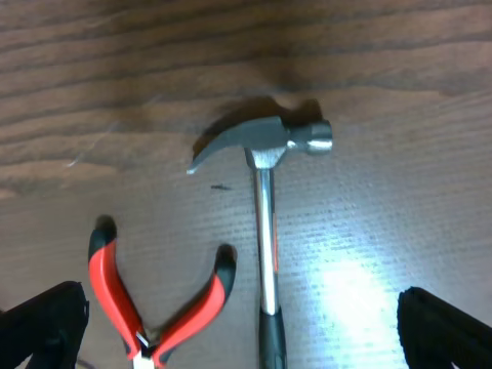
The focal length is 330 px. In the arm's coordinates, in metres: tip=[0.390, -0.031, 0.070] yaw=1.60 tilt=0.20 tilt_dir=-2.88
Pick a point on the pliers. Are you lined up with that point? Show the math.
Pliers: pixel (147, 355)
Going straight down, the gripper lands at: (249, 209)
Offset right in the image ≈ -0.060 m
Offset up in the image ≈ -0.090 m
Image right, in the arm's axes = (cos(yaw), sin(yaw)) = (cos(1.60), sin(1.60)) = (-0.029, 1.000)
Image up, in the arm's axes = (-sin(yaw), cos(yaw)) = (-1.000, -0.029)
Move = offset right × image right + offset up × image up = -0.060 × (-0.029, 1.000) + (-0.090) × (-1.000, -0.029) = (0.092, -0.057) m
Target = tip + move = (0.390, -0.031) + (0.092, -0.057) = (0.482, -0.088) m
Length of the move = √(0.092² + (-0.057)²) = 0.108 m
Lined up (within 0.02 m)? 0.108 ≥ 0.02, so no
